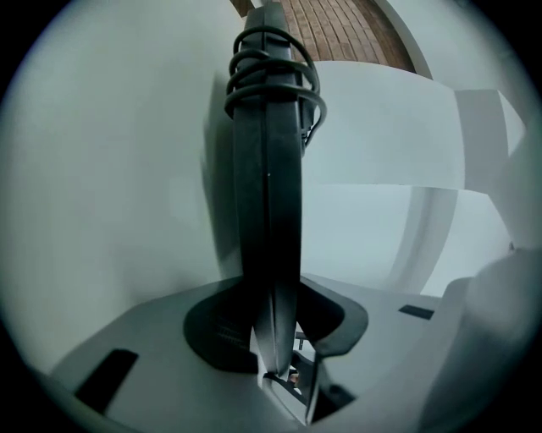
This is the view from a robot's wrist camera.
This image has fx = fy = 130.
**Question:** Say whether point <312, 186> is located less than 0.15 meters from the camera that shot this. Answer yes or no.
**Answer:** no

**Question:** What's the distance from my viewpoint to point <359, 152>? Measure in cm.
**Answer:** approx. 30.3 centimeters

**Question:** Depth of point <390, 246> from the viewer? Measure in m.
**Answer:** approx. 0.463 meters

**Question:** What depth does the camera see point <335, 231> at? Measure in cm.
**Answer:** approx. 42.5 centimeters

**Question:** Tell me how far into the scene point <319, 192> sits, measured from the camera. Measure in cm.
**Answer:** approx. 37.0 centimeters

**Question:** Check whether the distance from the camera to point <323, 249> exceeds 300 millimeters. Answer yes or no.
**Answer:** yes

